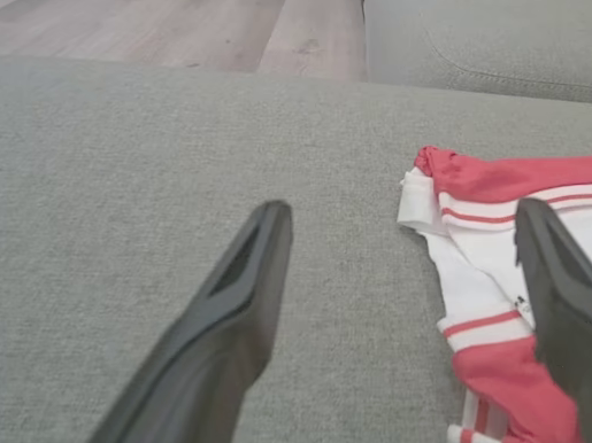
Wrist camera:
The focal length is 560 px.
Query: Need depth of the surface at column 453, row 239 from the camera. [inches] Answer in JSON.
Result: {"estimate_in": 9.0}
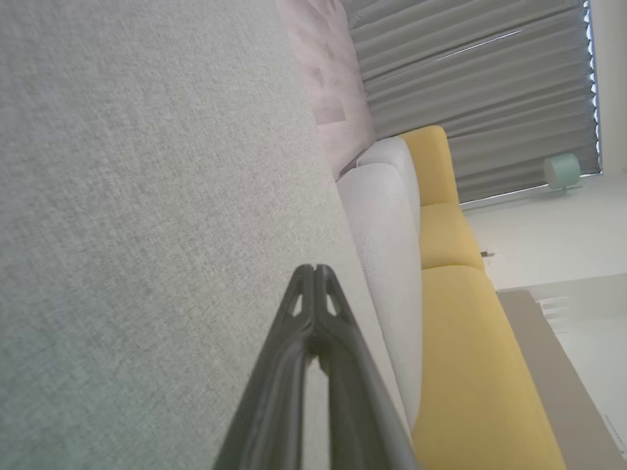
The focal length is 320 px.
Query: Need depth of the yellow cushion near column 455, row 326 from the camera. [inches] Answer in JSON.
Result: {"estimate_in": 47.1}
